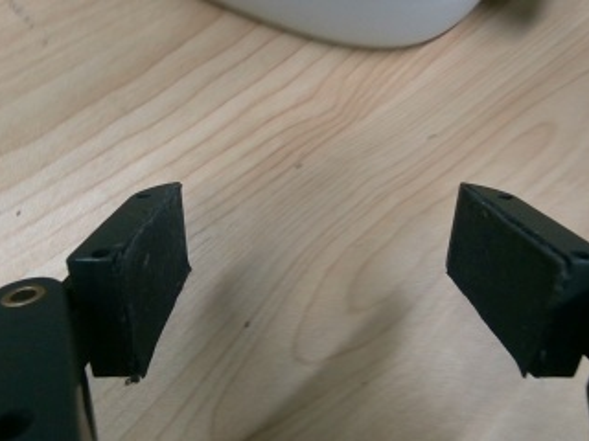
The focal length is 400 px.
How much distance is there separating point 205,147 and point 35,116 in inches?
2.38

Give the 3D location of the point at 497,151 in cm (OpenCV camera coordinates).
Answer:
(7.3, -2.5, 14.3)

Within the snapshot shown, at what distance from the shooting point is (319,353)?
112mm

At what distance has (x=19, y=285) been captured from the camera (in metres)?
0.069

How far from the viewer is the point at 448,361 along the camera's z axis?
0.113 metres

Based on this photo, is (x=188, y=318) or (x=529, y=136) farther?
(x=529, y=136)

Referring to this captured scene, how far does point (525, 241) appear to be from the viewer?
0.249 ft

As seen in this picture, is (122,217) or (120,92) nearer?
(122,217)

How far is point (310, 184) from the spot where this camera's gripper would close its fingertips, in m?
0.027

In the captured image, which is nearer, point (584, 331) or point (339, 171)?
point (584, 331)

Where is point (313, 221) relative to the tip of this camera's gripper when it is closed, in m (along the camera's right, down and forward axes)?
(0.002, 0.005, 0.020)

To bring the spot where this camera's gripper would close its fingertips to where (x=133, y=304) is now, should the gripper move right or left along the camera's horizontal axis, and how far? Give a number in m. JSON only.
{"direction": "left", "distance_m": 0.033}

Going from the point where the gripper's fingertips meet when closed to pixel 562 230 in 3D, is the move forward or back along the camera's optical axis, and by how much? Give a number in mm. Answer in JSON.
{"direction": "back", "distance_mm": 32}

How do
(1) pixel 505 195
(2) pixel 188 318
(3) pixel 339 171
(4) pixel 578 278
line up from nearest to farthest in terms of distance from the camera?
(4) pixel 578 278
(1) pixel 505 195
(2) pixel 188 318
(3) pixel 339 171

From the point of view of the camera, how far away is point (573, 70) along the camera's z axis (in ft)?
0.528

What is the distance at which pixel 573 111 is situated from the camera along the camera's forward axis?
15.3cm

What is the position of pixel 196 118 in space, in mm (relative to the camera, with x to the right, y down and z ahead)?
(-35, -36, 141)

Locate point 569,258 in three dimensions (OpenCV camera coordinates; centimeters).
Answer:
(4.7, 0.6, 6.7)

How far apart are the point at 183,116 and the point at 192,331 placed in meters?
0.074

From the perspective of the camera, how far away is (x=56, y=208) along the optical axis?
0.125 metres

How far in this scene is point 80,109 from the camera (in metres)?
0.139

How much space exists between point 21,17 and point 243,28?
0.285 feet

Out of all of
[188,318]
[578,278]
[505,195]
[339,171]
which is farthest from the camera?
[339,171]

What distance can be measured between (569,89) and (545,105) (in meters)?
0.015

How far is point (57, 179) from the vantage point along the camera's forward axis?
0.422 feet

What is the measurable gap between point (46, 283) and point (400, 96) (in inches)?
5.10
